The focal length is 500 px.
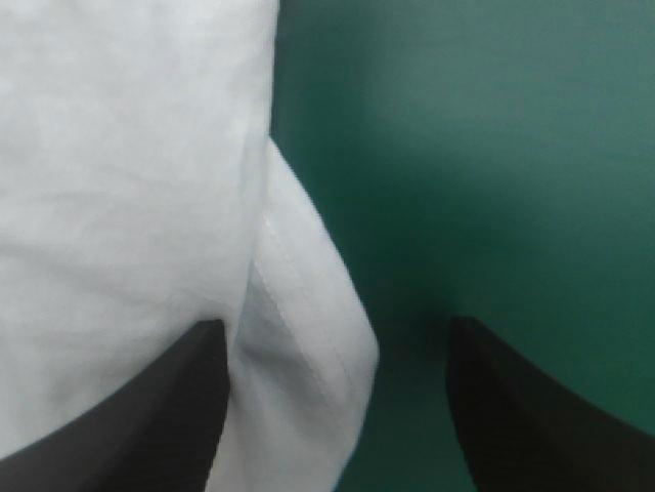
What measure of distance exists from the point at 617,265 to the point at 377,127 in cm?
6.9

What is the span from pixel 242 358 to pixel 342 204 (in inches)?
1.83

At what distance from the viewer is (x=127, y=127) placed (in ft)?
0.349

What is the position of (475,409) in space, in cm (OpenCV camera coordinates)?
(3.0, 3.7, 10.2)

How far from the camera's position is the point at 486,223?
12.1 cm

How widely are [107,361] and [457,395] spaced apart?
0.273ft

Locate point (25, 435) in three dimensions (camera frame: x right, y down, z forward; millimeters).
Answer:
(-76, 54, 128)

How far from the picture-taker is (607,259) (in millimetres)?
124

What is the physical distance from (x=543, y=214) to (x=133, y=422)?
0.097 m

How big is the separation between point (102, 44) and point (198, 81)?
19 millimetres

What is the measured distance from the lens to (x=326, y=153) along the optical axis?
4.49 inches

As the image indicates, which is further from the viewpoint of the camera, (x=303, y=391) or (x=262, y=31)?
(x=303, y=391)

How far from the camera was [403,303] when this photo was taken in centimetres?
12.8

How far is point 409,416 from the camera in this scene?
14.0 centimetres

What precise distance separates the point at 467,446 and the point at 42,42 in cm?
11.9

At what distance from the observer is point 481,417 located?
99 millimetres

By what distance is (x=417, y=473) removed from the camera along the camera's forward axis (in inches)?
5.79

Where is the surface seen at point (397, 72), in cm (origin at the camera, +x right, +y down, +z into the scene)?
(1.5, -3.2, 10.9)

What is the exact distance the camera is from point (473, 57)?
0.355ft
